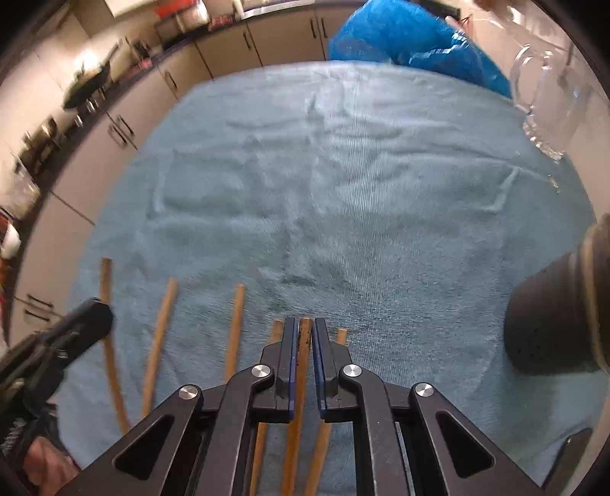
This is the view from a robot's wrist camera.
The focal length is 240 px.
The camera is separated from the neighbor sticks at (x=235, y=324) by 5.8 inches.
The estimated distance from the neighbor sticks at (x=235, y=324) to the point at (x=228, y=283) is 1.2 inches.
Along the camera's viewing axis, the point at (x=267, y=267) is 6.2 inches out.
